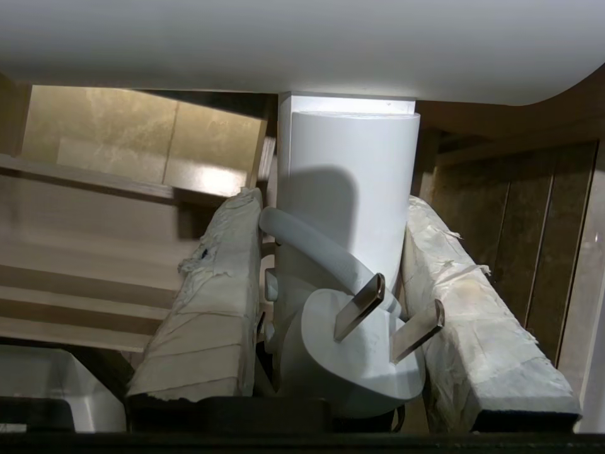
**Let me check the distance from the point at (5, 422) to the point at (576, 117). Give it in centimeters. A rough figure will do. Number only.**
92

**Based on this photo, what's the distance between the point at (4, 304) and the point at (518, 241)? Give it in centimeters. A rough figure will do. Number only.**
70

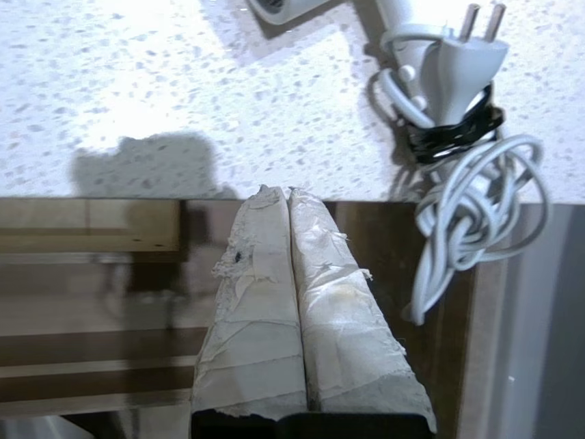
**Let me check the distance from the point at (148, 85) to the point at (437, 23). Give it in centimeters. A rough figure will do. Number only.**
15

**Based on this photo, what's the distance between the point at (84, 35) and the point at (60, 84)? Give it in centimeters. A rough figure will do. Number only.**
3

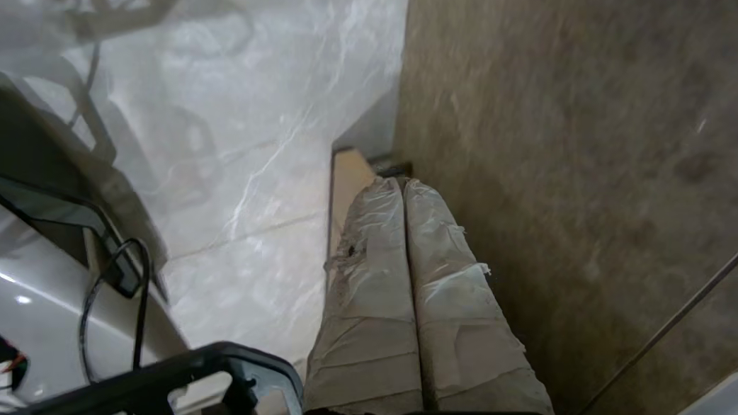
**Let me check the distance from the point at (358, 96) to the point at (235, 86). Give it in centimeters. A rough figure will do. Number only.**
21

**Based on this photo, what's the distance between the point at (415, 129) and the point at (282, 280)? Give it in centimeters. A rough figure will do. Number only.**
43

